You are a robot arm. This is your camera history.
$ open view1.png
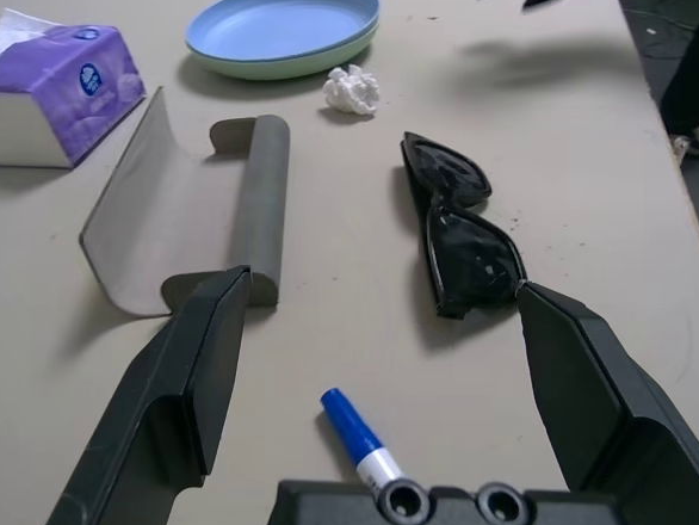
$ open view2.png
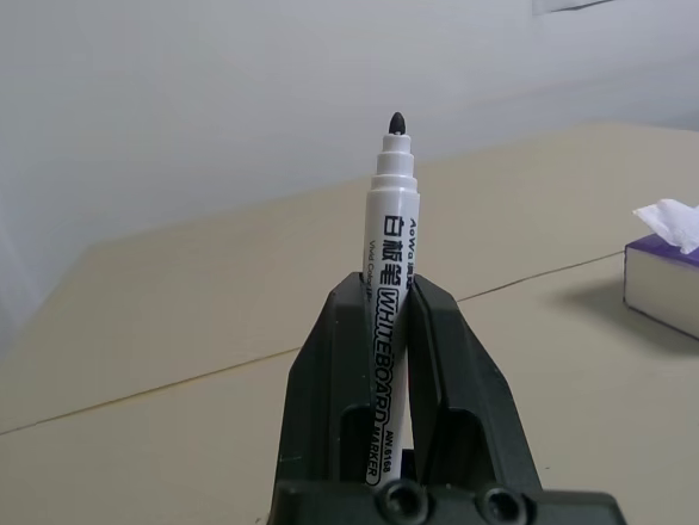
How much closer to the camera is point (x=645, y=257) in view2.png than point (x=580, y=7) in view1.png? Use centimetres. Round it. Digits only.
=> 12
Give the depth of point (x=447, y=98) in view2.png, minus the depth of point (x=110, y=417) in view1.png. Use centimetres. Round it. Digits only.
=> 100
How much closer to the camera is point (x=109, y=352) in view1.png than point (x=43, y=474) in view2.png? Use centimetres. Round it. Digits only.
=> 11
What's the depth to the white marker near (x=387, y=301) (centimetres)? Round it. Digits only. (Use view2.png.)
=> 12
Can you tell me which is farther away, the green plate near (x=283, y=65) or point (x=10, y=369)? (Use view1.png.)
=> green plate near (x=283, y=65)
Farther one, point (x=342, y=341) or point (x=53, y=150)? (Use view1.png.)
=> point (x=53, y=150)
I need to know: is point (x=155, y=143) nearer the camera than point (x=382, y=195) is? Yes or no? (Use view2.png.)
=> no
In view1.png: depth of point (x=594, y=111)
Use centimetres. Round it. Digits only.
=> 36
